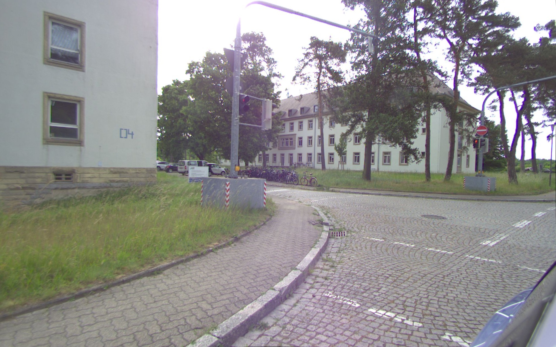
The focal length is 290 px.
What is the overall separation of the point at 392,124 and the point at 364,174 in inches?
287

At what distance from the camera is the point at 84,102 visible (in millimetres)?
13847

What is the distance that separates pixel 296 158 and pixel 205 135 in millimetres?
37523

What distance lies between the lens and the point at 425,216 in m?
8.90

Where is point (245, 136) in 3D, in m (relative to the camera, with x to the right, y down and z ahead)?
(-3.37, -3.81, 33.54)

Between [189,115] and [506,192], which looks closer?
[506,192]

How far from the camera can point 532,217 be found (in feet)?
29.3

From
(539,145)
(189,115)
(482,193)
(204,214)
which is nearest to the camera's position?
(204,214)

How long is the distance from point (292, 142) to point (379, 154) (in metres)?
21.7

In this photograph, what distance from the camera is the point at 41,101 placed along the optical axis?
42.0 ft

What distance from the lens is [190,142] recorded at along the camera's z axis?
47671mm

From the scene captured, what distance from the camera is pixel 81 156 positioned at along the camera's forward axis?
1382 cm

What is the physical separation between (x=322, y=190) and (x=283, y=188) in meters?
2.49

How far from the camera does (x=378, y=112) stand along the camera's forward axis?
1963 centimetres

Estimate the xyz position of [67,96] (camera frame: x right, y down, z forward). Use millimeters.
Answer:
(-9629, -3299, 13352)

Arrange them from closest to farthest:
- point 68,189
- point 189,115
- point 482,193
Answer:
point 68,189
point 482,193
point 189,115

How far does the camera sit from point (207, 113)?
28013 mm

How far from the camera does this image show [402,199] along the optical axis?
44.9 ft

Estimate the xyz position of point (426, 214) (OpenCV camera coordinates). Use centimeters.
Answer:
(488, 136, 921)

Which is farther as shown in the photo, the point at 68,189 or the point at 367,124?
the point at 367,124

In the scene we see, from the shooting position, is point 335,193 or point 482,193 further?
point 482,193

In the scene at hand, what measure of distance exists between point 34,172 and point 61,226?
10.1 metres

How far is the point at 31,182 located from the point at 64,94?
4.07m
